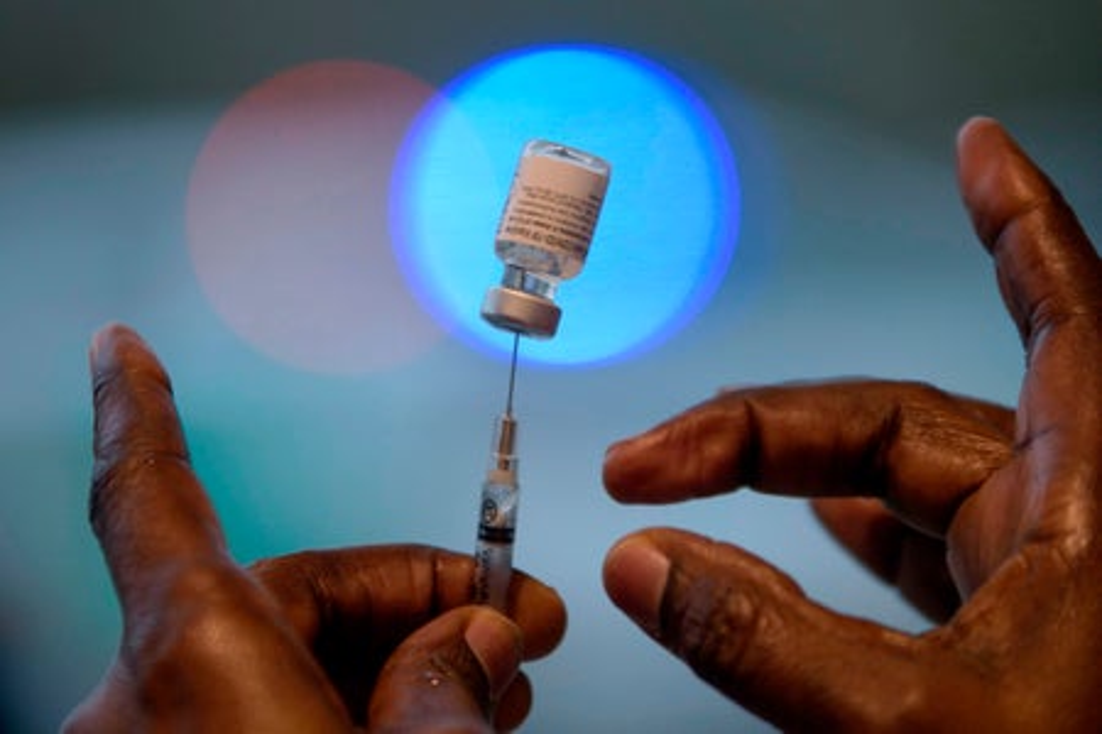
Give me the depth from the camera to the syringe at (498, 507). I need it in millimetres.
266 mm.
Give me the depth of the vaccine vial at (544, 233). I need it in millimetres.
259 mm.
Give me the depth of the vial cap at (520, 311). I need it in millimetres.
263 mm.
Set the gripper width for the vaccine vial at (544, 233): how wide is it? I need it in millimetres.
The vaccine vial at (544, 233): about 17 mm.
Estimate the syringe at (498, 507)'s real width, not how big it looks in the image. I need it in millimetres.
Looks like 6 mm.
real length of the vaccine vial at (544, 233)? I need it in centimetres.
3.5 cm, roughly.
